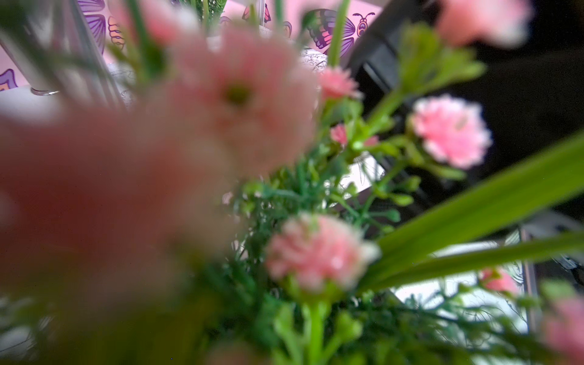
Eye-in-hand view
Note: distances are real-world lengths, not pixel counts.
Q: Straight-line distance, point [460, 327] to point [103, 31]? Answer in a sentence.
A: It's about 637 mm.
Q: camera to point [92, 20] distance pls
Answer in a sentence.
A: Point [92, 20] sits about 396 mm away.
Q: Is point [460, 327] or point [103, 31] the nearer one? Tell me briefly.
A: Looks like point [460, 327].
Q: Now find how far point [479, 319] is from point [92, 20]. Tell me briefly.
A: Estimated: 640 mm.
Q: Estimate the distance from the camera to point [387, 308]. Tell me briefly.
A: Estimated at 81 mm.
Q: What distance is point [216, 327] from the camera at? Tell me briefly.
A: Looks like 64 mm.
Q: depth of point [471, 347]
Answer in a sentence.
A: The depth is 67 mm.
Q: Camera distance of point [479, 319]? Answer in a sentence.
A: The depth is 73 mm.
